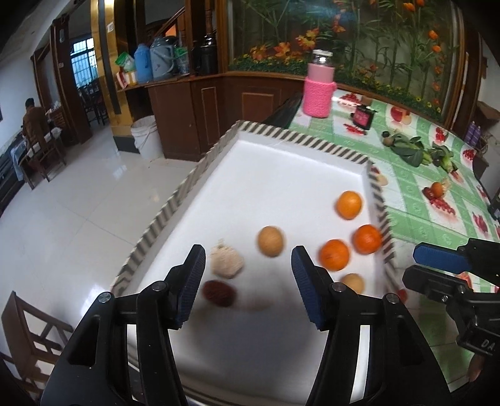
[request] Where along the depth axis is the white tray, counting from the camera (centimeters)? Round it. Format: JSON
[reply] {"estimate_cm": 12}
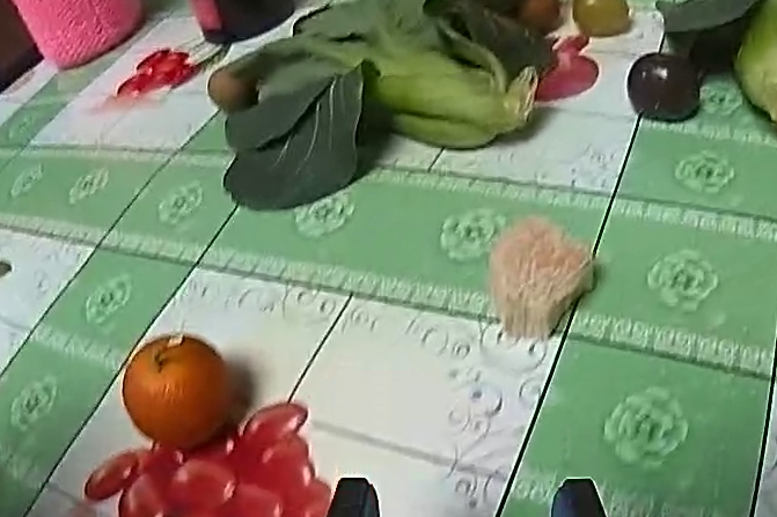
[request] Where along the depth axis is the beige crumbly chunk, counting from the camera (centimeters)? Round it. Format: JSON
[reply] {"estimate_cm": 19}
